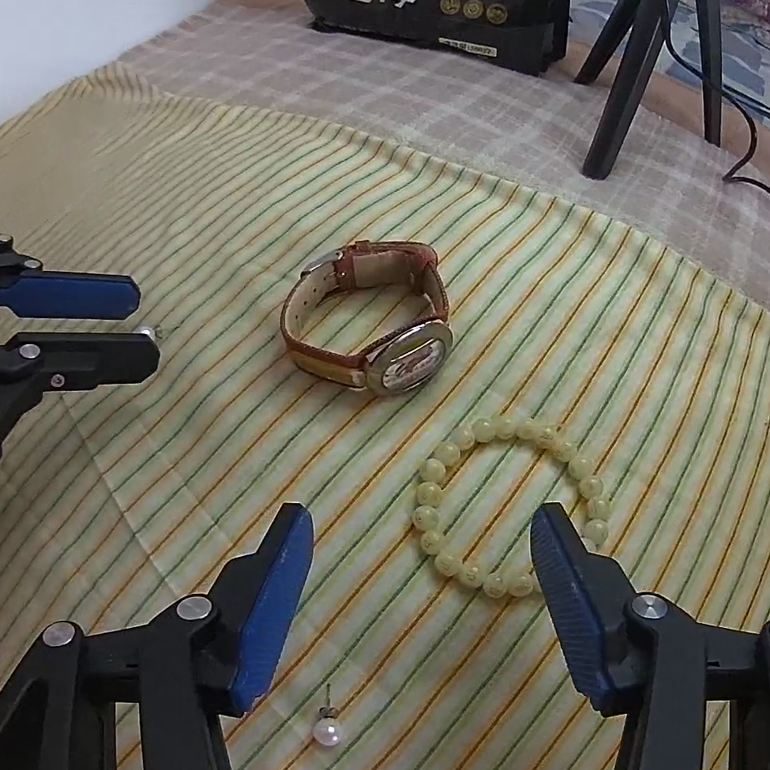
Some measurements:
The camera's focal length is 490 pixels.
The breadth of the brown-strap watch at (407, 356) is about 5.8 cm.
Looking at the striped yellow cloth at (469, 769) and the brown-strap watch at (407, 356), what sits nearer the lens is the striped yellow cloth.
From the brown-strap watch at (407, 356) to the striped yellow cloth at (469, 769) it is 12.8 cm.
